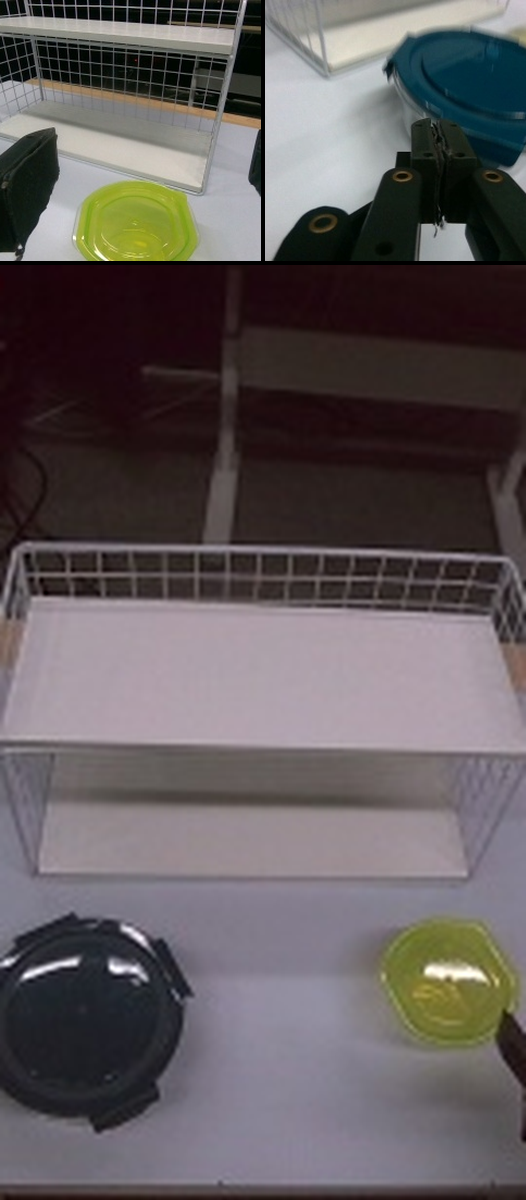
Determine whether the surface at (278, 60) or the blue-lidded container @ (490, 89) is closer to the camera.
blue-lidded container @ (490, 89)
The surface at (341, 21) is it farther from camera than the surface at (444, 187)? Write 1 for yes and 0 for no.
1
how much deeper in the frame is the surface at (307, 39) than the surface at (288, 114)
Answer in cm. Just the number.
6.6
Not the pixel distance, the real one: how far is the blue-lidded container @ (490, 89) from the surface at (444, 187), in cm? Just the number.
11.1
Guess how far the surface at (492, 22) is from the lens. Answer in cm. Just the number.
42.8
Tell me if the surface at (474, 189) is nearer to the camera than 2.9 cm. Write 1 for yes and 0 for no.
0
